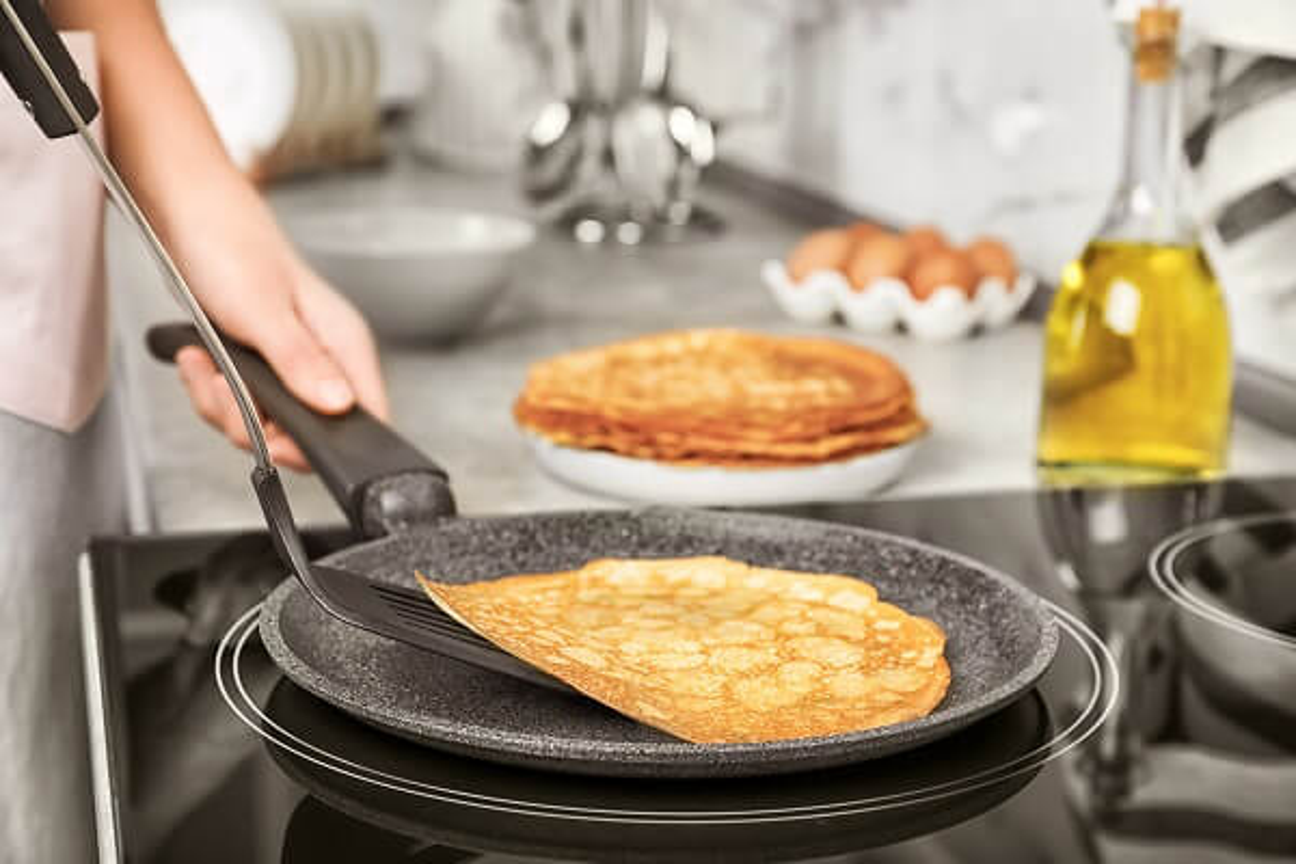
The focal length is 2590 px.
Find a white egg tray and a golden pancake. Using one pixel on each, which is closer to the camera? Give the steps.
White egg tray: pixel (897, 303), depth ≈ 154.9 cm
Golden pancake: pixel (713, 644), depth ≈ 86.0 cm
Comparison: 86.0 < 154.9
Closer to the camera: golden pancake
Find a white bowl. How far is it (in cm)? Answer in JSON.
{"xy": [718, 480], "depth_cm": 111.4}
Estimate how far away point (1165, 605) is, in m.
0.95
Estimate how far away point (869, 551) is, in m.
0.94
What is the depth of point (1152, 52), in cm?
109.3
